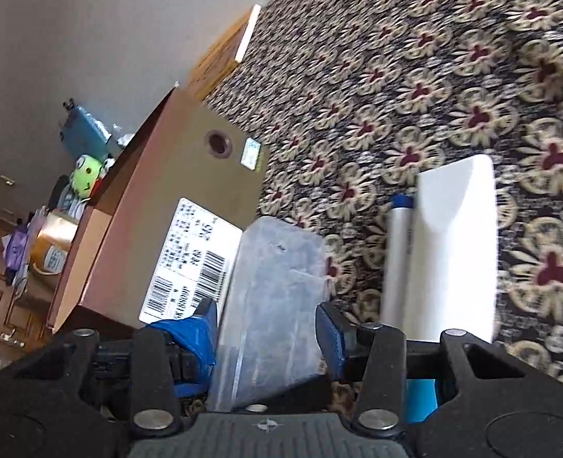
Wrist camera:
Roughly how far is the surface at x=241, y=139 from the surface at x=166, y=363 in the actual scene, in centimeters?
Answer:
It's about 28.5 centimeters.
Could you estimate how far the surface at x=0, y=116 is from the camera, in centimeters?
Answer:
Roughly 108.8 centimeters from the viewpoint.
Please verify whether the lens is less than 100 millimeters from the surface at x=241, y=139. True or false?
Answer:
False
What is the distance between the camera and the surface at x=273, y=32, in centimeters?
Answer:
The camera is 52.4 centimeters from the surface at x=273, y=32.
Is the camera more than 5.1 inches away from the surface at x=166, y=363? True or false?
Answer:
False
